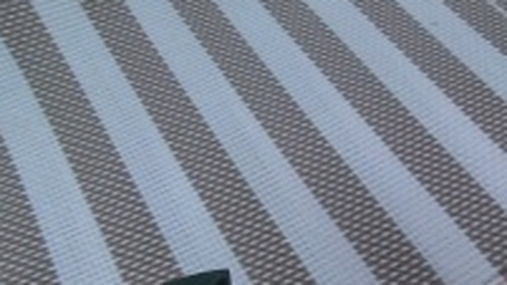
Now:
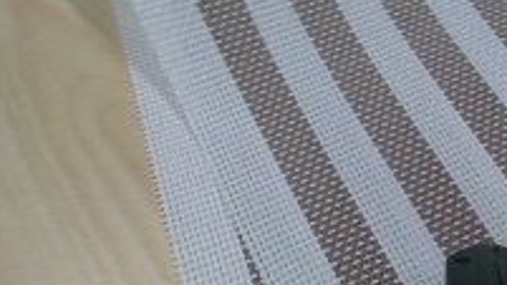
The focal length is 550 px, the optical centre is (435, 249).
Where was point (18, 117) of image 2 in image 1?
out of view
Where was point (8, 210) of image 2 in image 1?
out of view
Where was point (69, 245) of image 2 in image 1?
out of view
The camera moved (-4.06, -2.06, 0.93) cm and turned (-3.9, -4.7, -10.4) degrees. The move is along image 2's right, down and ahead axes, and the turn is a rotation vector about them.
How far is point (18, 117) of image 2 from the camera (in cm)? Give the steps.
Same point in image 1: out of view, so can't triangulate
Depth ~ 14.0 cm
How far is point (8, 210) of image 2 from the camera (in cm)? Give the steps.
Same point in image 1: out of view, so can't triangulate
Depth ~ 12.9 cm
